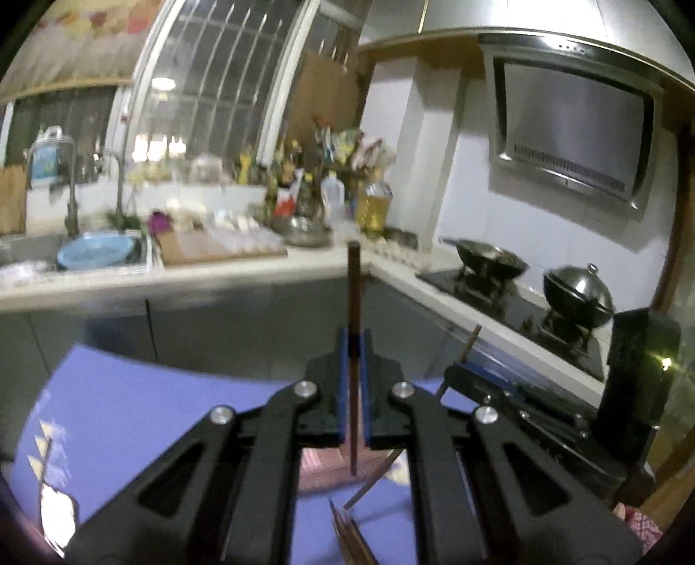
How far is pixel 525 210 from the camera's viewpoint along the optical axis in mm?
1017

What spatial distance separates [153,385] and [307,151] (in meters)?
1.137

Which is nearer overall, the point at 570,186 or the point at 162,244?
the point at 162,244

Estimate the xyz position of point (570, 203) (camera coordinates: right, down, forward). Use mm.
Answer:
(958, -313, 852)

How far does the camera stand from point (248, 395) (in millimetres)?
436

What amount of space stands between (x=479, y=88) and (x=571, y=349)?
1.286 metres

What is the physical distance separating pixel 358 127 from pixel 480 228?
0.881 meters

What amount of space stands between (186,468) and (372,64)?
184.2 cm

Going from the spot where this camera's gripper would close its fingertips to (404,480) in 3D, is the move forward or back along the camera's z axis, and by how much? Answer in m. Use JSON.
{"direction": "forward", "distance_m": 0.209}

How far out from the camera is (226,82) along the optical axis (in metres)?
0.971

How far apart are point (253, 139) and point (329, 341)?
1.045 m

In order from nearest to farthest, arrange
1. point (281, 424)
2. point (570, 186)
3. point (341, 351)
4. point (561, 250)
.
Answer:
point (281, 424) → point (341, 351) → point (570, 186) → point (561, 250)

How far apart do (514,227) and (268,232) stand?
3.465 feet

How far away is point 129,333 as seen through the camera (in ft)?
1.594

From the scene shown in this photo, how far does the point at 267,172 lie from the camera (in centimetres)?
114.6

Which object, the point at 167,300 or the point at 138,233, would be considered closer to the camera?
the point at 167,300

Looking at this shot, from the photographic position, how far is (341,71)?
1.199 m

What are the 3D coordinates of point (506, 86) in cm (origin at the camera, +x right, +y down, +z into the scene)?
(60.6, -74.2, 72.6)

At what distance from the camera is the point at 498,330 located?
0.684m

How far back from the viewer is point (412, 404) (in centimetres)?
7.4

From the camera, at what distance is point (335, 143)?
1102 mm

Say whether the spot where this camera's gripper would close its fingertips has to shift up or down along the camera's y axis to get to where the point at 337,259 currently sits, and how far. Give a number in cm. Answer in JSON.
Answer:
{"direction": "up", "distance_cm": 8.9}

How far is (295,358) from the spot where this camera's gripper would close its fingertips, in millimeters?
871

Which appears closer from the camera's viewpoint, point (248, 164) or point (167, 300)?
point (167, 300)

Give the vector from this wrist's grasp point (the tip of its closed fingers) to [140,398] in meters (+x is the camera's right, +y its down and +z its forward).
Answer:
(-0.373, 0.183, 0.194)

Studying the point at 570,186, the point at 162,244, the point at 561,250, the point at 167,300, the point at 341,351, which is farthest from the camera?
the point at 561,250

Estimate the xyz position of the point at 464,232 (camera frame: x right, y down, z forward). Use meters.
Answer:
(0.563, -0.214, 1.255)
